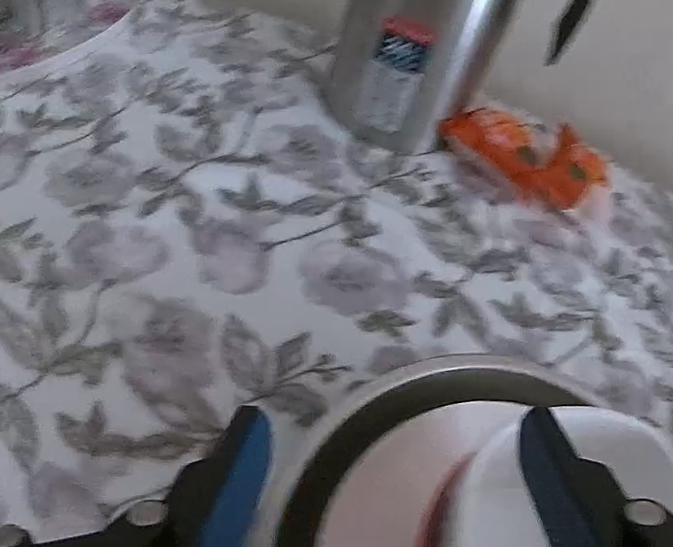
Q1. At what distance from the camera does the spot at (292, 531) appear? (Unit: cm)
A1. Close to 18.9 cm.

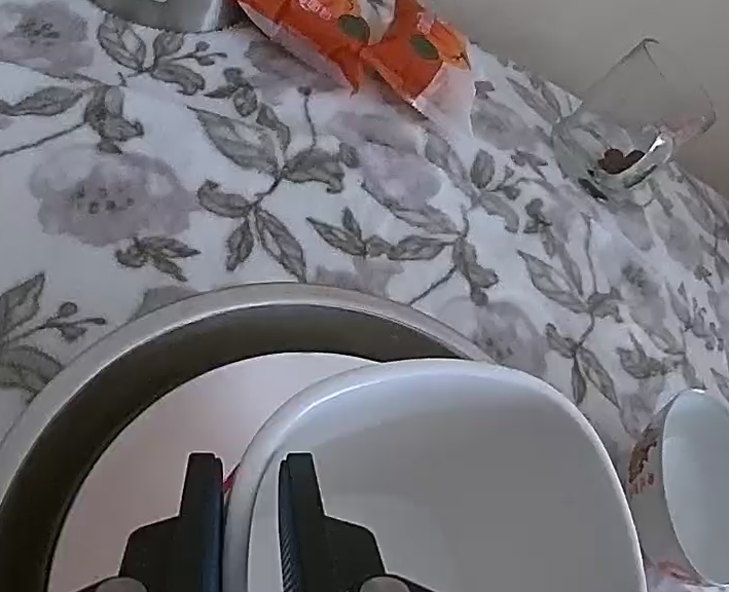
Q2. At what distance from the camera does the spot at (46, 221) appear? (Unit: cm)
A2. Close to 24.7 cm.

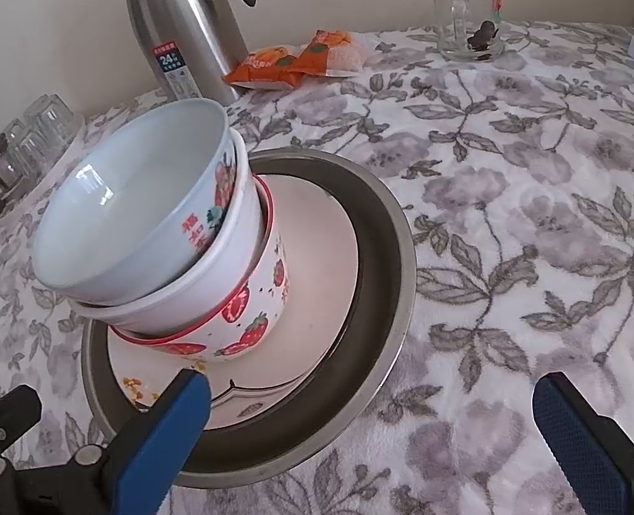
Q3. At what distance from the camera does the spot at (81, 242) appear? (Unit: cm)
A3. Close to 17.5 cm.

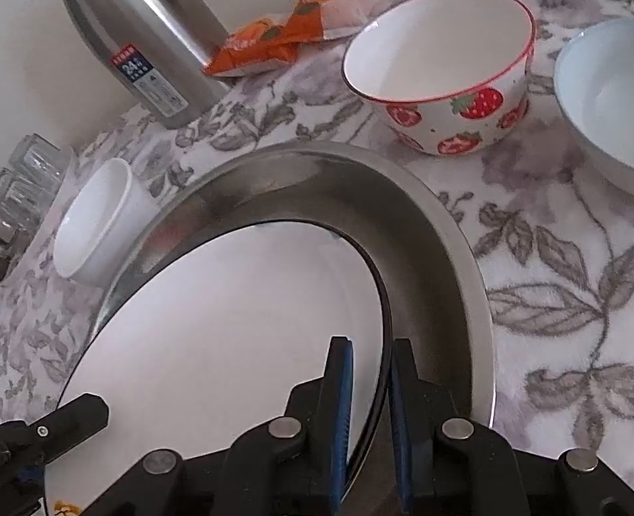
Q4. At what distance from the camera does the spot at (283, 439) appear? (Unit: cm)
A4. Close to 7.7 cm.

